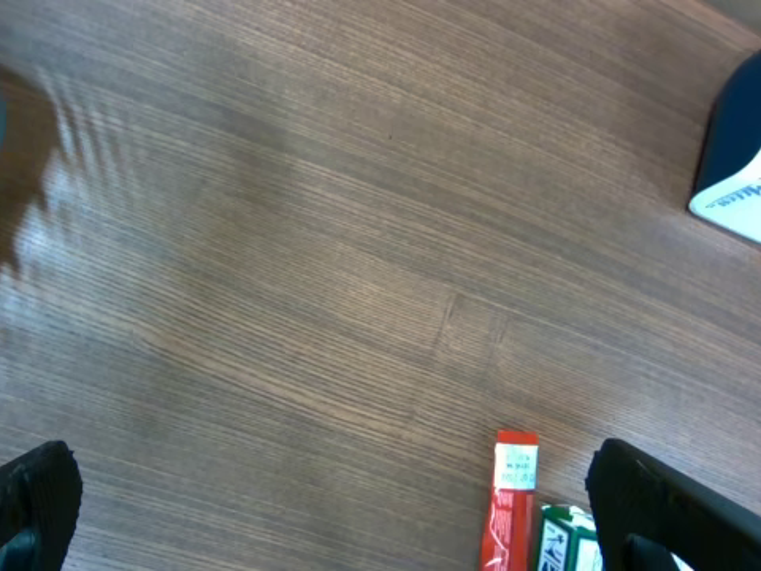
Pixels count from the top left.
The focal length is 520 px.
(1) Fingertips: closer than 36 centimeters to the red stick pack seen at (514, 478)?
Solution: Yes
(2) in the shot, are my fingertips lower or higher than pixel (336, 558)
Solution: Higher
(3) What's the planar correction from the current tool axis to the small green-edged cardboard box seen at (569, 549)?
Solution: 12.5 centimeters to the right and 17.5 centimeters down
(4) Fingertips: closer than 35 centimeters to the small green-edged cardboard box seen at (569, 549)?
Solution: Yes
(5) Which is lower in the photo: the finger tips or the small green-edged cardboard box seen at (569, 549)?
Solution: The small green-edged cardboard box seen at (569, 549)
